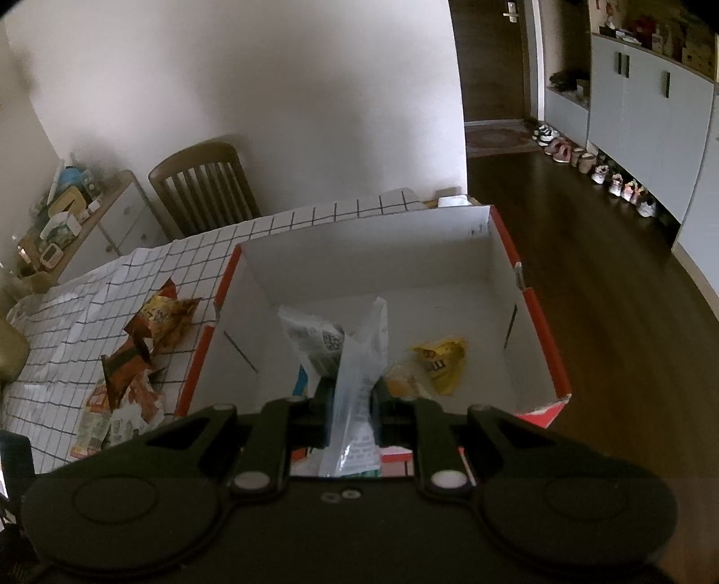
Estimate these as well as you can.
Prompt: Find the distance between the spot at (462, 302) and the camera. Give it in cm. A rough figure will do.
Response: Approx. 37cm.

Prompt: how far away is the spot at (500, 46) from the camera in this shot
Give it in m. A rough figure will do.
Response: Approx. 1.88m.

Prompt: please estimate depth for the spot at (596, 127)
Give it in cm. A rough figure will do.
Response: Approx. 153cm.

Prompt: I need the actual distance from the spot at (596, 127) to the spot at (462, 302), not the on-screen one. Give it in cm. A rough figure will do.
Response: Approx. 222cm.

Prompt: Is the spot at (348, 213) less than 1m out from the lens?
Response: Yep.

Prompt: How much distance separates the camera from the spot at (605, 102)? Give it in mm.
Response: Approx. 1324mm.

